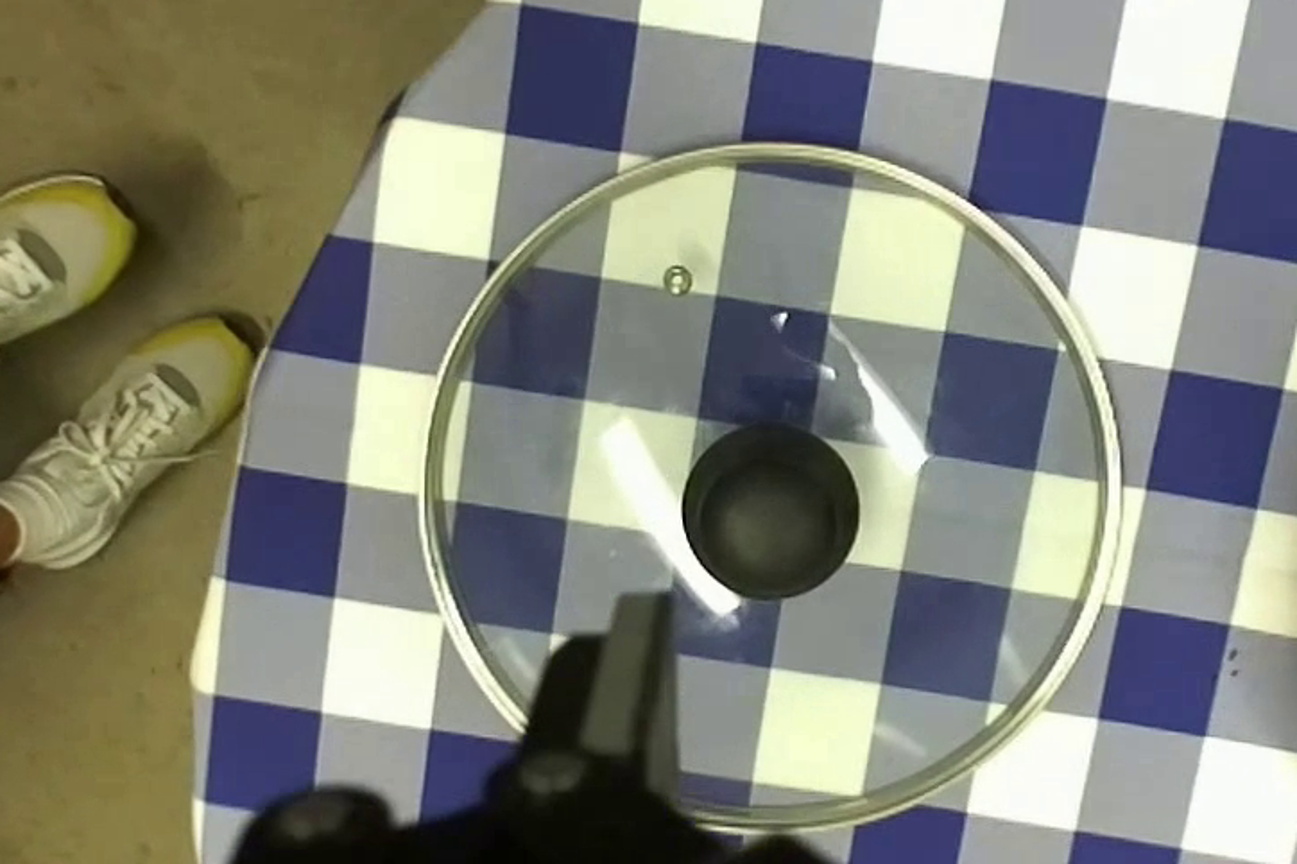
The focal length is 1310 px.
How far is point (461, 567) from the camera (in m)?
0.474
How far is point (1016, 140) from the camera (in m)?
0.447
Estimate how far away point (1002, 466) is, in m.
0.463
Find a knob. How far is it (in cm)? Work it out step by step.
Position in the image: (769, 509)
Edges: (708, 447), (834, 574)
Apparent size = sqrt((834 - 708)^2 + (574 - 447)^2) = 179 px
True size: about 5.9 cm
Depth = focal length * true size / apparent size = 1310 * 5.9 / 179 = 43.2 cm
